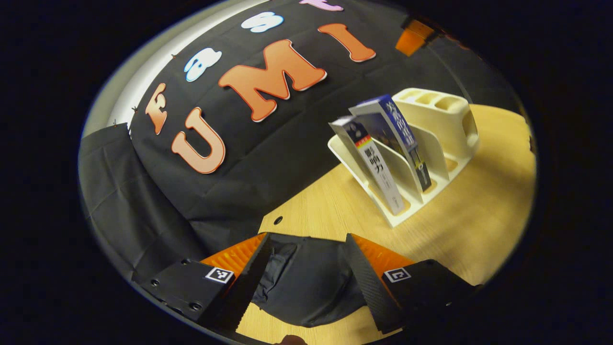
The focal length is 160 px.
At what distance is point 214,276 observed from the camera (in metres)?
0.06

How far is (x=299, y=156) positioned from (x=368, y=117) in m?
0.45

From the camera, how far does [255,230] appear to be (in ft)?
2.91

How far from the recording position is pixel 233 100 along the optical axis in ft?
1.80

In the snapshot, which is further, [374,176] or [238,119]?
[238,119]

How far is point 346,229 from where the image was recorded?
0.37 meters

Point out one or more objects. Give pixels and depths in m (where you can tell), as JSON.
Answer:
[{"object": "cream bookshelf", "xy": [431, 139], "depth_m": 0.225}, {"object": "white-spined book", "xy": [376, 167], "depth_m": 0.271}, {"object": "black schoolbag", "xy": [306, 282]}, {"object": "wooden table", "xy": [479, 215]}, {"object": "blue-spined book", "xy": [404, 139], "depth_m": 0.236}]

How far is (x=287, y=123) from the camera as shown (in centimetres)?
62.3

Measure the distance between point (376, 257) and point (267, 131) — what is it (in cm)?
65.0

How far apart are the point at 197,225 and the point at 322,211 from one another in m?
0.90

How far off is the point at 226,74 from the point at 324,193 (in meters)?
0.76

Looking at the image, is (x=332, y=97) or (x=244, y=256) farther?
(x=332, y=97)

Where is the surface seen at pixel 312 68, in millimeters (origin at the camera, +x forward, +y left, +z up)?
(499, -29, 519)

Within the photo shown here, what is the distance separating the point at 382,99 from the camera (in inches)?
8.23

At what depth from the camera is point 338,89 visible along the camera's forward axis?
0.57 metres

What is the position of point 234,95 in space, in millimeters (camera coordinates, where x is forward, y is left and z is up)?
(537, 312, 405)

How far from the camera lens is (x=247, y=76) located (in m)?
0.50

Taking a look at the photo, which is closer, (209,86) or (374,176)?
(374,176)
